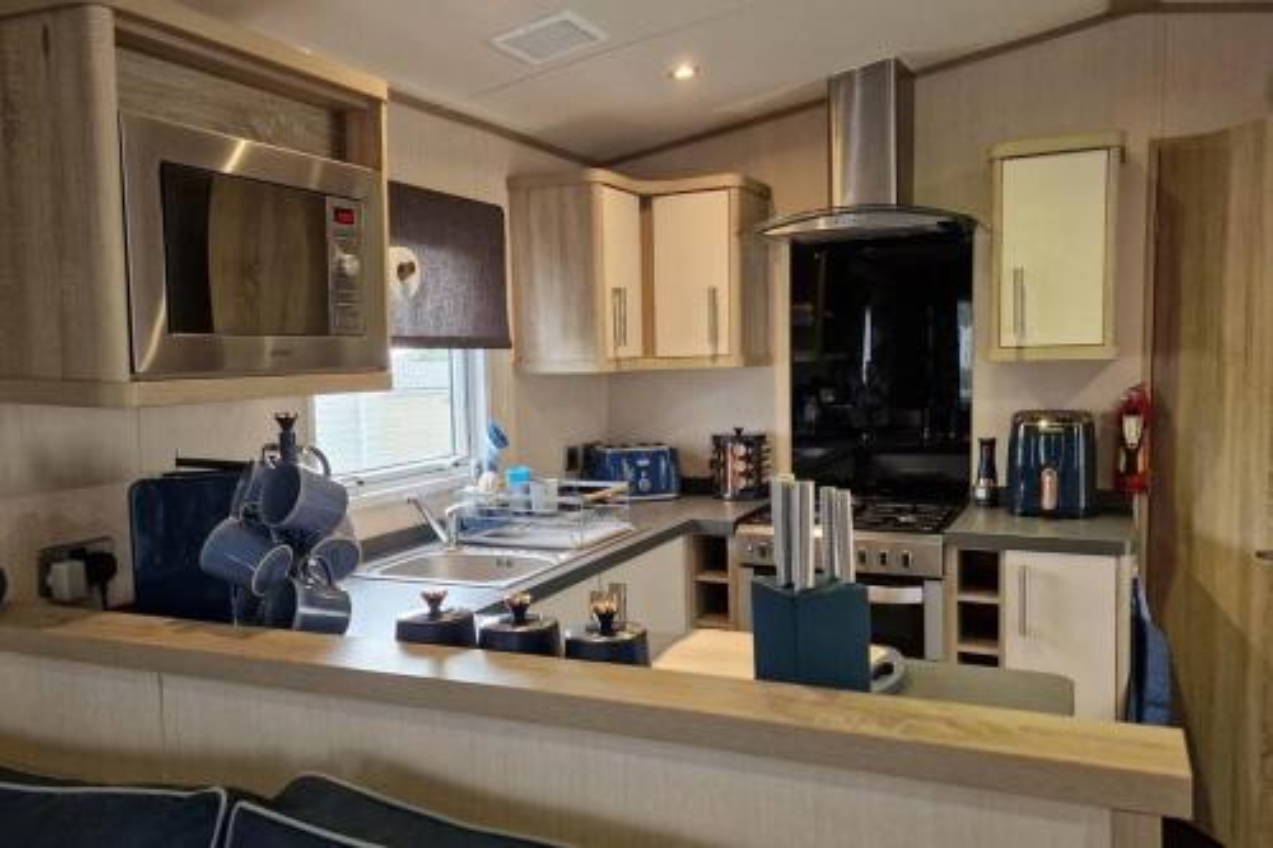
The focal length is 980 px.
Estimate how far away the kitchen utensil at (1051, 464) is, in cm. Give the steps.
Edge pixels: (1051, 409), (1051, 516)
Real size ≈ 34.6 cm
Apparent size = 516 − 409 = 107 px
Depth = focal length × real size ÷ apparent size = 980 × 34.6 ÷ 107 = 316.9 cm
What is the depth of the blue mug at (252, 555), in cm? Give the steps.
Edge pixels: (207, 536), (287, 579)
Real size ≈ 15.2 cm
Apparent size = √((287 − 207)² + (579 − 536)²) = 91 px
Depth = focal length × real size ÷ apparent size = 980 × 15.2 ÷ 91 = 163.7 cm
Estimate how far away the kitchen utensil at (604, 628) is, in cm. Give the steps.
Edge pixels: (563, 643), (648, 643)
Real size ≈ 12.6 cm
Apparent size = 648 − 563 = 85 px
Depth = focal length × real size ÷ apparent size = 980 × 12.6 ÷ 85 = 145.3 cm
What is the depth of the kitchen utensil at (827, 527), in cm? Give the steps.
Edge pixels: (826, 486), (825, 578)
Real size ≈ 12.1 cm
Apparent size = √((826 − 825)² + (578 − 486)²) = 92 px
Depth = focal length × real size ÷ apparent size = 980 × 12.1 ÷ 92 = 128.9 cm
